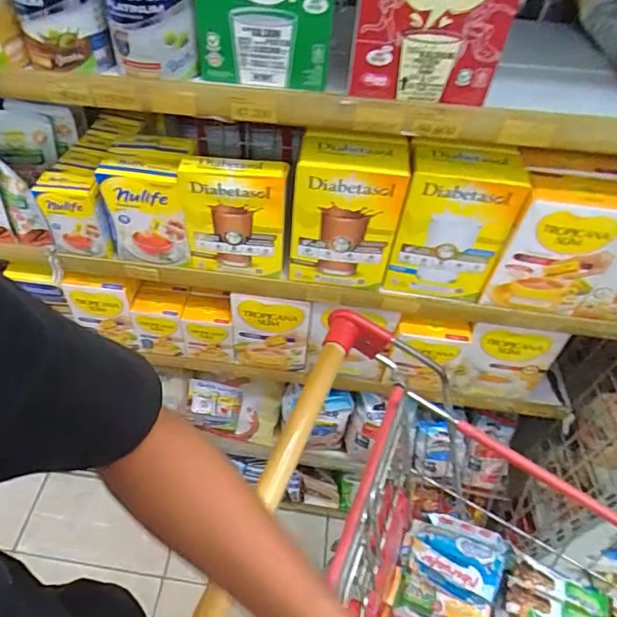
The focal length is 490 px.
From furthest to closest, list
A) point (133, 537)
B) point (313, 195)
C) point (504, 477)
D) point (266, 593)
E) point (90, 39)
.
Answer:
point (133, 537) > point (504, 477) > point (313, 195) > point (90, 39) > point (266, 593)

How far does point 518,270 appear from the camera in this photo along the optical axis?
2.210 feet

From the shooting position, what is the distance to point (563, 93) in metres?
0.560

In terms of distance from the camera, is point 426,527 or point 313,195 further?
point 426,527

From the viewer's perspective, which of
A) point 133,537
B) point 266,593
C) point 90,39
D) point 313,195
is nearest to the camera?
point 266,593

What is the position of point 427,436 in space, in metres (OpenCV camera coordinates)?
(0.236, 0.256, 1.027)

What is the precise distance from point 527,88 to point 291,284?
0.395m

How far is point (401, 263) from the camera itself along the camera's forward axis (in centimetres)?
70.7

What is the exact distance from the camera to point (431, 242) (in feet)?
2.187

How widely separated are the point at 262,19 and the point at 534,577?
825 millimetres

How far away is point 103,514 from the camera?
1344 mm

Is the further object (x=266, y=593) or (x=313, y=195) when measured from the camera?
(x=313, y=195)

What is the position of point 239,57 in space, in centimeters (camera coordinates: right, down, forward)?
(-7.4, -27.0, 50.4)

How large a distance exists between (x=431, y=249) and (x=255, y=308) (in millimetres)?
290

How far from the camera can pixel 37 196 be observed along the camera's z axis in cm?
65.0

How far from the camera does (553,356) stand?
81.9 centimetres

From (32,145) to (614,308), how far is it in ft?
2.972

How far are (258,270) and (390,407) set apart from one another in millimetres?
272

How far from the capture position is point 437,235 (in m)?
0.657

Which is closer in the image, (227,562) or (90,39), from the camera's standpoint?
(227,562)

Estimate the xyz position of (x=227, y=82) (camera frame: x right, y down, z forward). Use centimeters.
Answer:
(-9.2, -25.5, 52.8)

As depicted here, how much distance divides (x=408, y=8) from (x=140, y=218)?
427 millimetres

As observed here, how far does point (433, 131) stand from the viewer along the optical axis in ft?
1.744
